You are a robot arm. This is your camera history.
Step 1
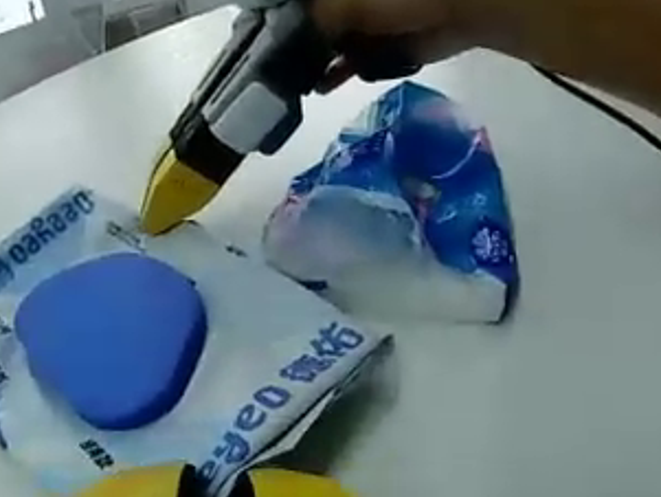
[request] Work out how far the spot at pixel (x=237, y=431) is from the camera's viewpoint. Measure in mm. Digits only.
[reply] 119
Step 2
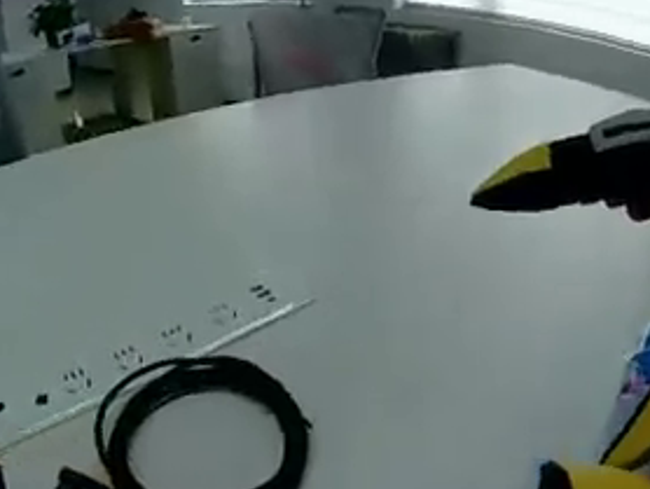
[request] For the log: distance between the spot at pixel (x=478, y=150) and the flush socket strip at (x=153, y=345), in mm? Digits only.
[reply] 595
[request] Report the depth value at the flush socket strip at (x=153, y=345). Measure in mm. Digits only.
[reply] 349
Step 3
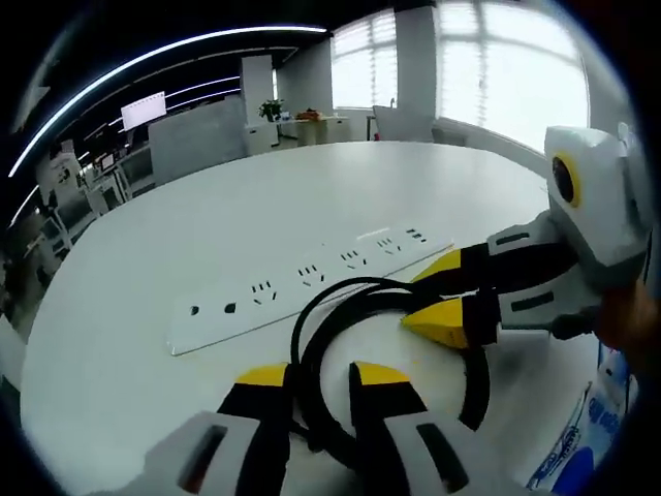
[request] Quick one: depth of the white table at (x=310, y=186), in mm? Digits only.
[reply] 349
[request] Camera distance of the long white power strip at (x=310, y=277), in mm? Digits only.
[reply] 187
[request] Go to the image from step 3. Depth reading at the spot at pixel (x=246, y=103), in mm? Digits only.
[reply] 3953
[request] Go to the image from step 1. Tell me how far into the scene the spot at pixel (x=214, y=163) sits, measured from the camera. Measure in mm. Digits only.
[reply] 197
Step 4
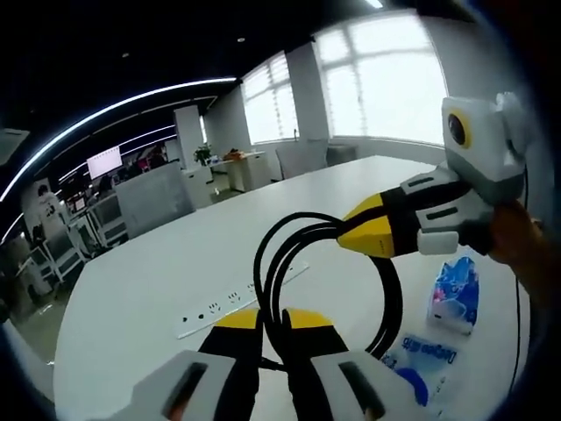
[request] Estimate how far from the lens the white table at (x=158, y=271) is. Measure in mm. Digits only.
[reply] 416
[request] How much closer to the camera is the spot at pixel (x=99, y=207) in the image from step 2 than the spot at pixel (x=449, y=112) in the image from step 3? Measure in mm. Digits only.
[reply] 1133
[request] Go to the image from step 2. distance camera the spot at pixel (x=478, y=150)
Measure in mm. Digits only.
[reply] 756
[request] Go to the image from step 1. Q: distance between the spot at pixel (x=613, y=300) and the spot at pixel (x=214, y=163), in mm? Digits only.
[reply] 188
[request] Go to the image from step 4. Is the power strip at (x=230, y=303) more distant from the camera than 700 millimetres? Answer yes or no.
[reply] No.
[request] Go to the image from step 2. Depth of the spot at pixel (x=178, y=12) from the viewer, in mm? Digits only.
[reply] 4125
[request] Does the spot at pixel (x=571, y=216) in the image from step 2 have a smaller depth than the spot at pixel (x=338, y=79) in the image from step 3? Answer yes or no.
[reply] Yes.
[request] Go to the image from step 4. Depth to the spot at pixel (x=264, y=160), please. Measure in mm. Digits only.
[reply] 3204
